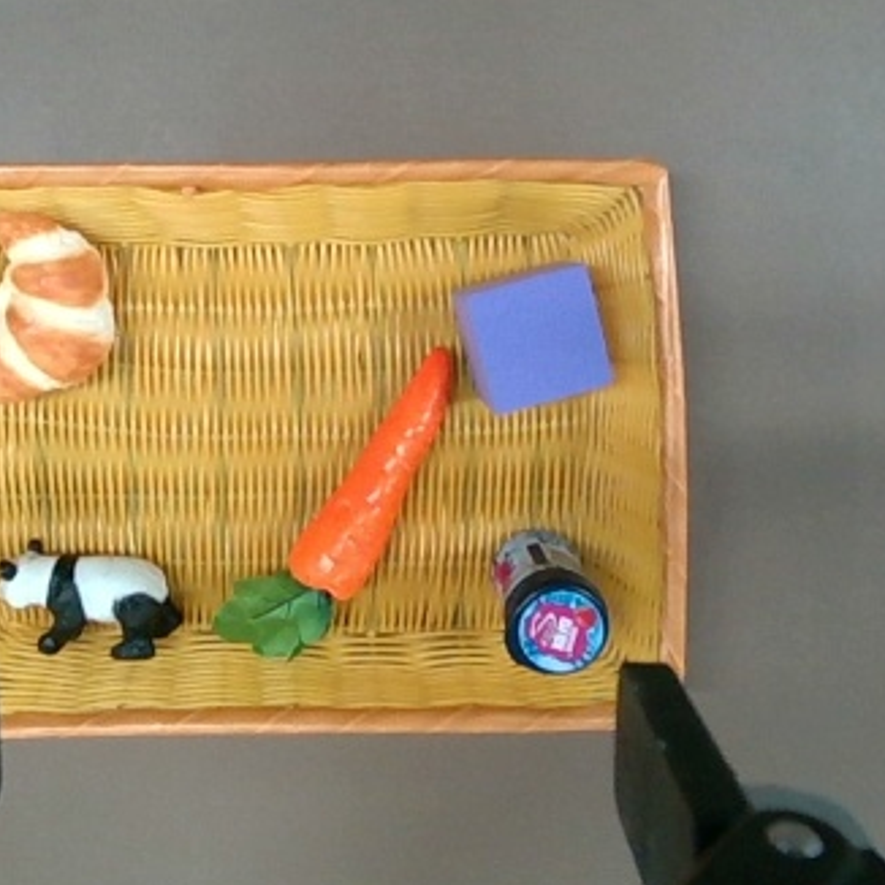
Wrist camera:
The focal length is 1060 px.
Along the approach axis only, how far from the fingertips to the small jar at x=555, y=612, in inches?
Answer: 12.6
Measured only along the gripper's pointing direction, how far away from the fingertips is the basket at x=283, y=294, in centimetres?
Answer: 40.7
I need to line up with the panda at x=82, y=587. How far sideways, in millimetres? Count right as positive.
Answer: -140
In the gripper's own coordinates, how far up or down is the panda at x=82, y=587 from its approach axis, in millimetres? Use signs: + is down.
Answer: 106
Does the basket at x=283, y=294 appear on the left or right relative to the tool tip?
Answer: left
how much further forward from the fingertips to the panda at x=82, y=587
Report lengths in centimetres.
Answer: 37.1
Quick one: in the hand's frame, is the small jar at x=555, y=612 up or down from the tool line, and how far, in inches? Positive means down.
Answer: 3.9
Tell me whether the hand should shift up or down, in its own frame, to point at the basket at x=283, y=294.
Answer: up
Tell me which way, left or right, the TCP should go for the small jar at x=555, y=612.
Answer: right
